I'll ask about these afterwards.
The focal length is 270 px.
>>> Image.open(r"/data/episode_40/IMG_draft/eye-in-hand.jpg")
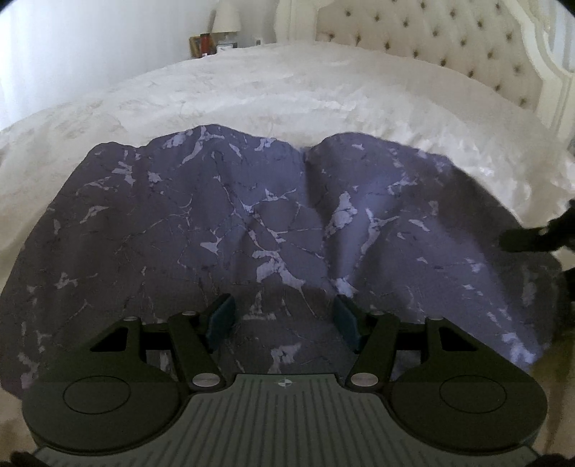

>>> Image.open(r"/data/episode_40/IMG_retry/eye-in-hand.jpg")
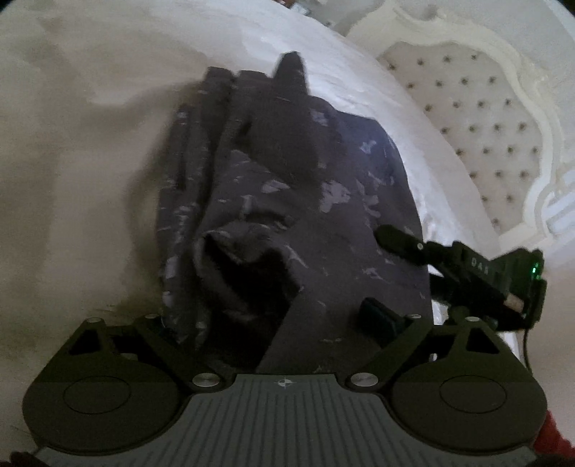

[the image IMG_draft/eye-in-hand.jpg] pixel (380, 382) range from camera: 2.3 in
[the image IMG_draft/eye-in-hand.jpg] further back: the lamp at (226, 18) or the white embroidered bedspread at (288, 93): the lamp
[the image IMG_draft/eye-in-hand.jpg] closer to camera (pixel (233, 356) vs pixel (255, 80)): pixel (233, 356)
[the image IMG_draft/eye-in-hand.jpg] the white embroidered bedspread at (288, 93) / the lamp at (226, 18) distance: 53.9 in
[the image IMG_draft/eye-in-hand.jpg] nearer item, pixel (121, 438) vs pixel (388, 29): pixel (121, 438)
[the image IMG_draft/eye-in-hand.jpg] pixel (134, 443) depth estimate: 1.4 in
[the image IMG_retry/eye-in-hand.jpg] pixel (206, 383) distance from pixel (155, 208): 4.4 in
